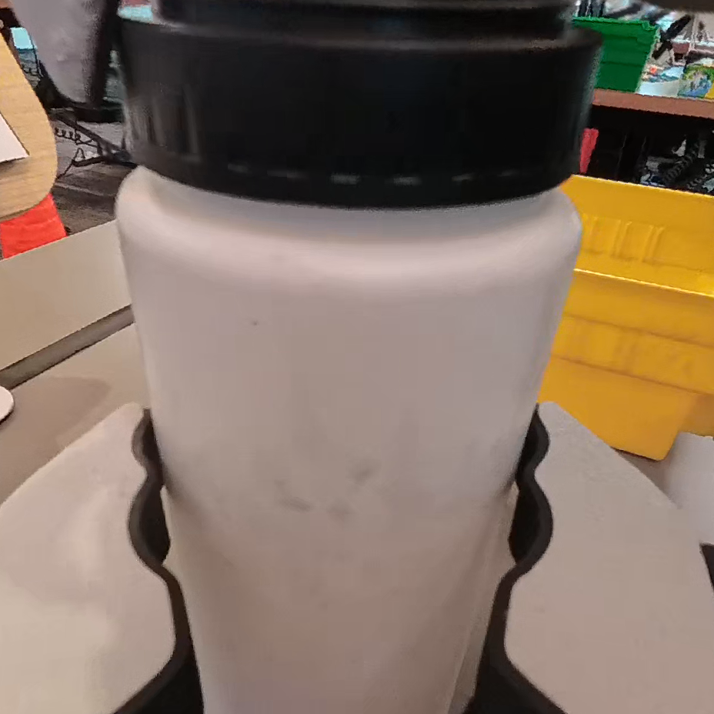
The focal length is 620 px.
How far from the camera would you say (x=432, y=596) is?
0.107 m

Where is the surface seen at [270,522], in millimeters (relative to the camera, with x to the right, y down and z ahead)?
(-14, 27, 94)

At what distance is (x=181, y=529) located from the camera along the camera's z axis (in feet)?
0.365

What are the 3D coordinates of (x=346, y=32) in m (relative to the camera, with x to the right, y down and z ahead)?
(-0.001, -0.031, 0.068)

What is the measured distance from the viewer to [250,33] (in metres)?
0.068

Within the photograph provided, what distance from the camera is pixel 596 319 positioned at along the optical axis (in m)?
0.327

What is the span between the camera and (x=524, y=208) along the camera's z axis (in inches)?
3.23

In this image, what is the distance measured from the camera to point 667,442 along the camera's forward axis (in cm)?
34.2

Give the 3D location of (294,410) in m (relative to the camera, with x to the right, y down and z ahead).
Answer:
(-0.008, 0.008, 0.082)

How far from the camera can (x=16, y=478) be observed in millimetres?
306

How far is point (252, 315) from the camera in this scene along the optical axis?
0.252 feet

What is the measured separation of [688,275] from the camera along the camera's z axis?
0.484m
